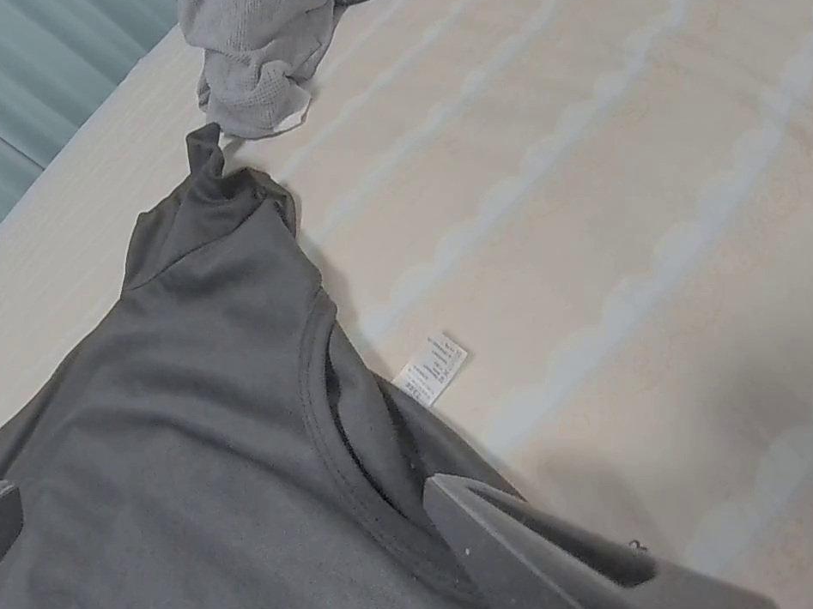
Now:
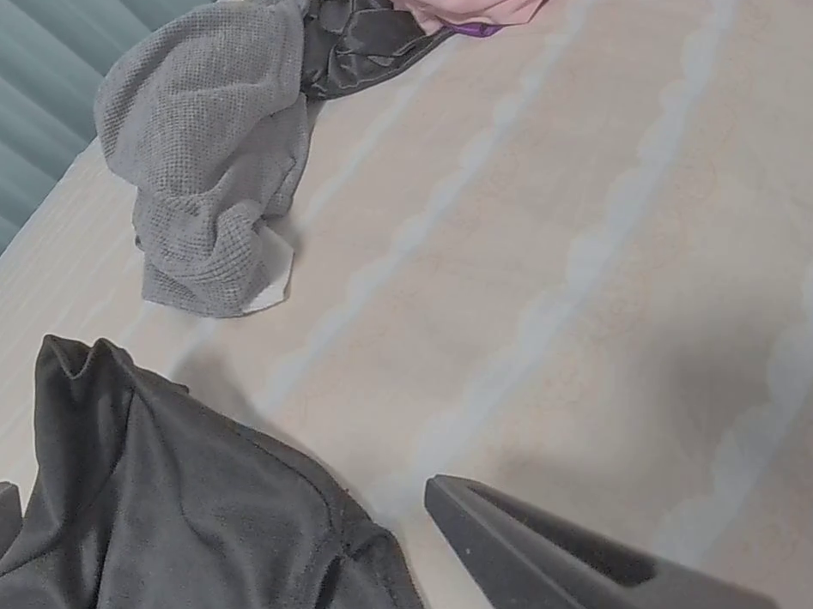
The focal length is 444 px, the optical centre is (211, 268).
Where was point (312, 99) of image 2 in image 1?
[338, 4]
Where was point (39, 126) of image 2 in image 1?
[100, 31]
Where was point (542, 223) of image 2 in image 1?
[456, 66]
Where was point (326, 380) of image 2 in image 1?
[321, 156]
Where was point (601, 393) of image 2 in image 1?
[466, 139]
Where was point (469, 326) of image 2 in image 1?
[404, 118]
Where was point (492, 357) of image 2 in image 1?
[413, 130]
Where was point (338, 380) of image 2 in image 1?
[328, 155]
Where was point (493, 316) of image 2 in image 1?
[417, 112]
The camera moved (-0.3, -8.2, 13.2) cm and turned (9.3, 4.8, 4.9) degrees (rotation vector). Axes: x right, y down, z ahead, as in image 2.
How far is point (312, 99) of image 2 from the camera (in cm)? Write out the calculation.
Same point in image 1: (338, 4)
Lens distortion: too large to triangulate
Depth by eye ≈ 34.2 cm
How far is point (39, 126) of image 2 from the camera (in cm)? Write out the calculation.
Same point in image 1: (100, 31)
Lens distortion: too large to triangulate
Depth by eye ≈ 134.1 cm
